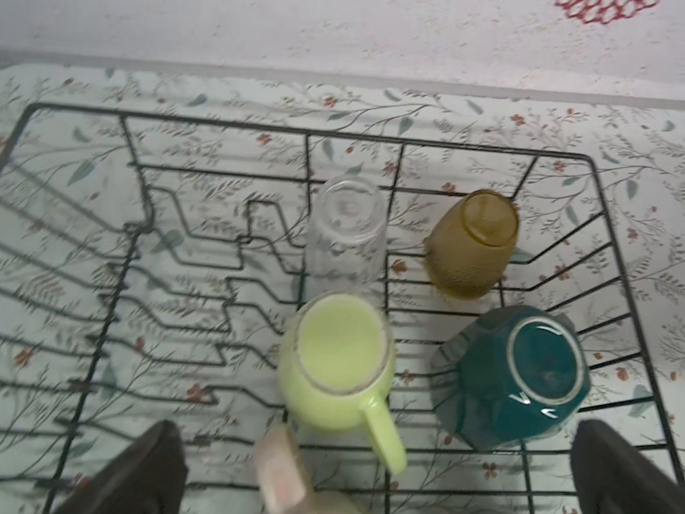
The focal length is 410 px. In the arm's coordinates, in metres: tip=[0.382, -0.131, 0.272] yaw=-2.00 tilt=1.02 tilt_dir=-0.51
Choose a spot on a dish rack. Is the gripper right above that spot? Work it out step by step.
Dish rack: at (127, 238)
Going straight down, the gripper lands at: (334, 470)
Error right in the picture ≈ -0.200 m
Error up in the picture ≈ 0.176 m
Picture right, in the arm's axes = (cos(yaw), sin(yaw)) = (cos(-2.00), sin(-2.00)) = (-0.416, -0.909)
Picture up, in the arm's axes = (-sin(yaw), cos(yaw)) = (0.909, -0.416)
Move = error right · picture right + error up · picture up = -0.200 · (-0.416, -0.909) + 0.176 · (0.909, -0.416) = (0.243, 0.109) m
Target = tip + move = (0.382, -0.131) + (0.243, 0.109) = (0.625, -0.022) m
Length of the move = √(0.243² + 0.109²) = 0.266 m
Lined up (within 0.02 m)? 0.266 ≥ 0.02, so no
